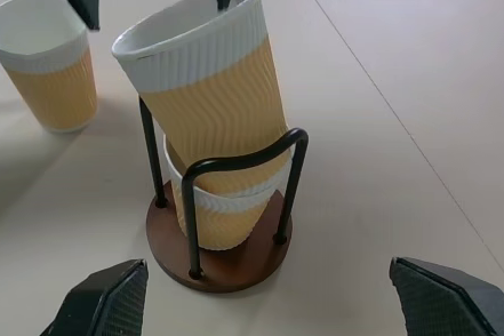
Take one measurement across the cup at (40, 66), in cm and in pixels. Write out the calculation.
Actual size ≈ 6.4 cm
Endpoints: (15, 84), (87, 36)
Size in the image = √((87 - 15)² + (84 - 36)²) = 87 px
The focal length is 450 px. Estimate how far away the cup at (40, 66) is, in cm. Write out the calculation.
Distance from the camera = focal length × actual size / size in the image = 450 × 6.4 / 87 = 33.1 cm
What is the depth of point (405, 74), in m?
0.431
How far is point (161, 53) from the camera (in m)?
0.180
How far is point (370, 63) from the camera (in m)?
0.437
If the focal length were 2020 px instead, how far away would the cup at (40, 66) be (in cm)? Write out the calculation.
Distance from the camera = focal length × actual size / size in the image = 2020 × 6.4 / 87 = 148.6 cm
